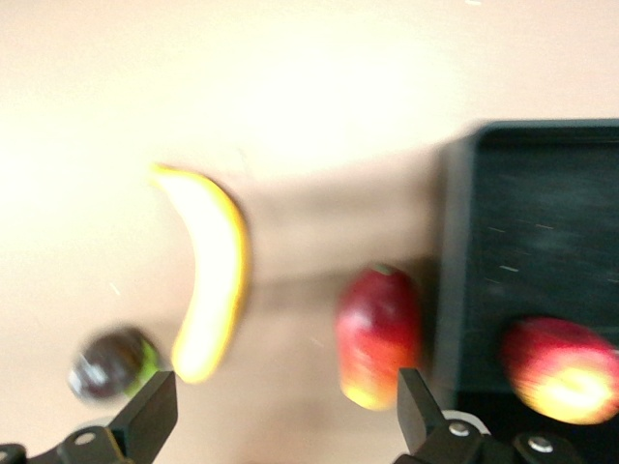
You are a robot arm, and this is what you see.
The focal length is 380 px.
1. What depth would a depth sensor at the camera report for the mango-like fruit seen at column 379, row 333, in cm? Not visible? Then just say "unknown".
27.4 centimetres.
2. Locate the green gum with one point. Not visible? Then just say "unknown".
unknown
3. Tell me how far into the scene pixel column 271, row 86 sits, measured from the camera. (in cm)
29.0 centimetres.
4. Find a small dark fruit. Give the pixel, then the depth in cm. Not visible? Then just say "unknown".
column 111, row 365, 31.1 centimetres
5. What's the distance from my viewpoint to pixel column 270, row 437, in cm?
37.0 centimetres.
